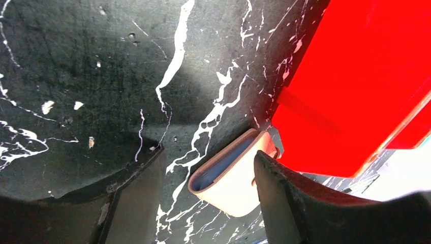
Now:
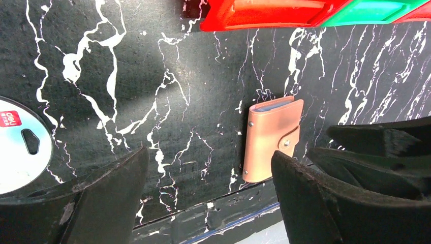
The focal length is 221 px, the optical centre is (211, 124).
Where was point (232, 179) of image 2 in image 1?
[234, 234]
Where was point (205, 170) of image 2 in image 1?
[217, 232]
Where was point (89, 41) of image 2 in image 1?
[175, 165]
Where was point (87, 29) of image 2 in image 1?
[177, 157]
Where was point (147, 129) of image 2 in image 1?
[189, 214]
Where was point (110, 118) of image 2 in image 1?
[166, 212]
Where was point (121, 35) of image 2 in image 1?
[201, 157]
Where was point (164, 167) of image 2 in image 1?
[189, 236]
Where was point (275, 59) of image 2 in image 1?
hidden
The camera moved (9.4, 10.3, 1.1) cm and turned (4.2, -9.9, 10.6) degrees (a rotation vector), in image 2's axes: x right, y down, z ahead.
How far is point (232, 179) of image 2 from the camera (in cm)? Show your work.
Match in image 1: (234, 234)
Lens distortion: small
Corrected for the turn = (234, 234) rotated by (-4.2, 9.9, -10.6) degrees = (299, 250)
Parallax in y = 250 - 179 = 71 px
Pixels from centre = 250 - 124 = 126 px
Depth = (focal length * move down - pixels from centre * move ahead) / parallax = (221 * 10.3 - 126 * 1.1) / 71 = (2276.3 - 138.6) / 71 = 2137.7 / 71 = 30.1 cm
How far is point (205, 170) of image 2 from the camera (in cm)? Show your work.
Match in image 1: (217, 232)
Lens distortion: small
Corrected for the turn = (217, 232) rotated by (-4.2, 9.9, -10.6) degrees = (280, 249)
Parallax in y = 249 - 170 = 79 px
Pixels from centre = 249 - 124 = 125 px
Depth = (focal length * move down - pixels from centre * move ahead) / parallax = (221 * 10.3 - 125 * 1.1) / 79 = (2276.3 - 137.5) / 79 = 2138.8 / 79 = 27.1 cm
